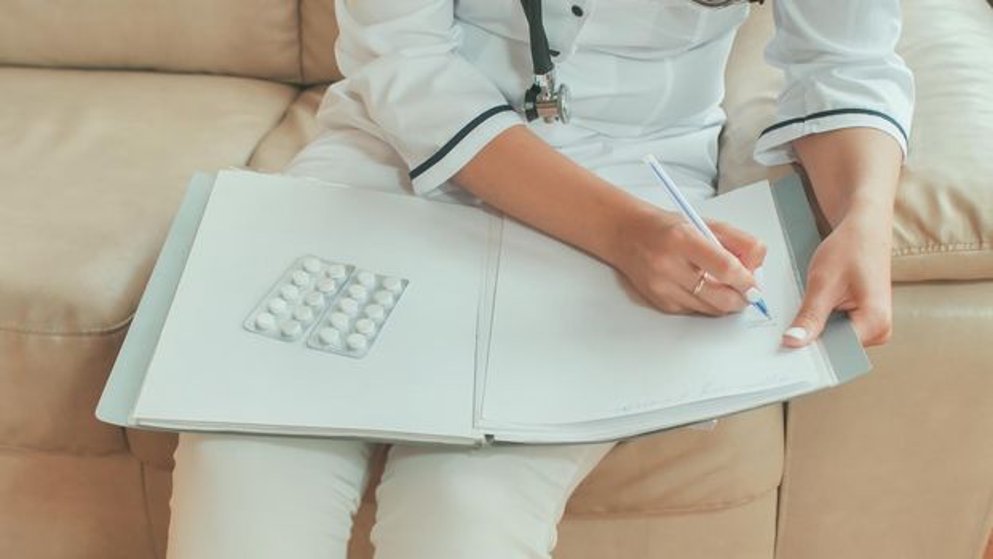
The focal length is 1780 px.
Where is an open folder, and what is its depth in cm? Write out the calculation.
Pixel: (455, 325)
Endpoints: (136, 318), (858, 344)
Size in the image = √((858 − 136)² + (344 − 318)²) = 722 px
Physical size ≈ 46.9 cm
Depth = focal length × physical size / size in the image = 1780 × 46.9 / 722 = 115.6 cm
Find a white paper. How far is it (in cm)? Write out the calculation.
Pixel: (297, 371)
Endpoints: (163, 333), (479, 294)
Size in the image = √((479 − 163)² + (333 − 294)²) = 318 px
Physical size ≈ 20.9 cm
Depth = focal length × physical size / size in the image = 1780 × 20.9 / 318 = 117.0 cm
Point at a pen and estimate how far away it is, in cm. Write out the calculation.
Pixel: (698, 222)
Endpoints: (645, 155), (770, 317)
Size in the image = √((770 − 645)² + (317 − 155)²) = 205 px
Physical size ≈ 13.1 cm
Depth = focal length × physical size / size in the image = 1780 × 13.1 / 205 = 113.7 cm
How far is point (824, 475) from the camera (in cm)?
130.5
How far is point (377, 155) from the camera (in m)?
1.353
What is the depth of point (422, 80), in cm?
129.6
